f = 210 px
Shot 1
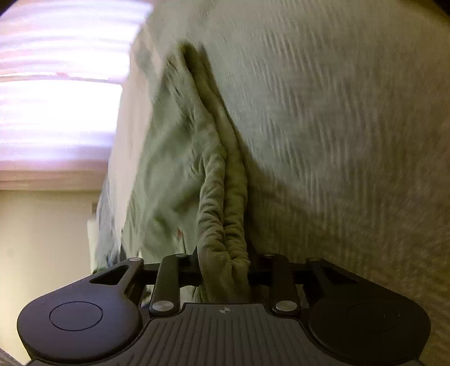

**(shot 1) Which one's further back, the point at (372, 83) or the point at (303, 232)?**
point at (303, 232)

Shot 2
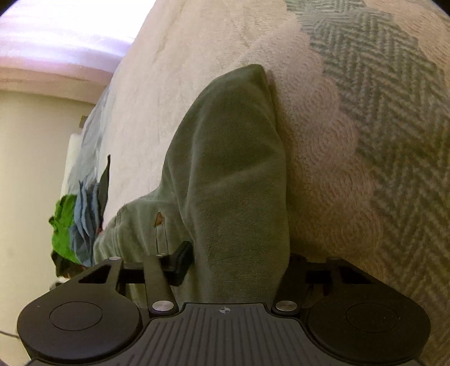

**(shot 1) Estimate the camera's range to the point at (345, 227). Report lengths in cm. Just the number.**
10.0

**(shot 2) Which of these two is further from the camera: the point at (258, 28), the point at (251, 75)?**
point at (258, 28)

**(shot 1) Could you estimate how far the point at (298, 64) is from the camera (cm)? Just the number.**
10.9

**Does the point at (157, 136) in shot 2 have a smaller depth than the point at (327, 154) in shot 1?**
no

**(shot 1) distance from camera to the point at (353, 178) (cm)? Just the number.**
9.4

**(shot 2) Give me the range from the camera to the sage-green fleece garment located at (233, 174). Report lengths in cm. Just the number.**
10.6

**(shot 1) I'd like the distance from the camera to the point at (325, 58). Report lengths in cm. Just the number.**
9.3

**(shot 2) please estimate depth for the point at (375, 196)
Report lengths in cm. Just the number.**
7.7

